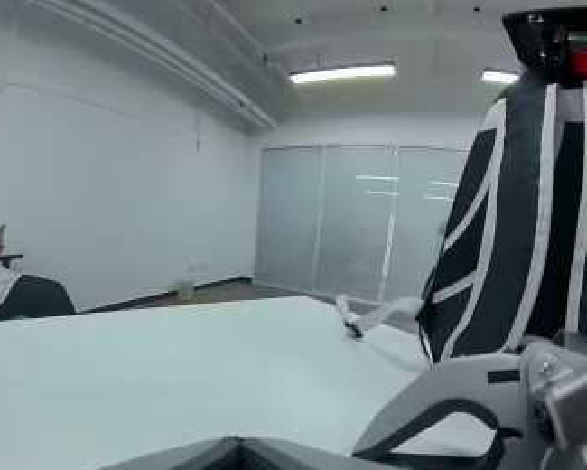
Q: dist the surface at column 210, row 290 to the surface at column 2, row 158? Answer in cm. Return JSON.
A: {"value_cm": 307}
Q: What's nearer the camera in this picture, the surface at column 210, row 290 or the surface at column 356, row 385? Return JSON.
A: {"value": "surface at column 356, row 385"}
Q: Estimate the real-world distance between the surface at column 107, row 308 and the surface at column 356, row 385. Answer in cm. Return JSON.
A: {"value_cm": 291}
Q: what is the distance from camera to the surface at column 210, row 272 minus the distance to the surface at column 2, row 158
Answer in cm. Return JSON.
A: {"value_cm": 247}
Q: In terms of distance from the camera, does the surface at column 197, row 120 exceed the surface at column 394, row 94? Return JSON.
A: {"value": false}
Q: Checking: how far is the surface at column 107, row 308 from my camera right now? Answer in cm. Return JSON.
A: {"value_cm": 234}
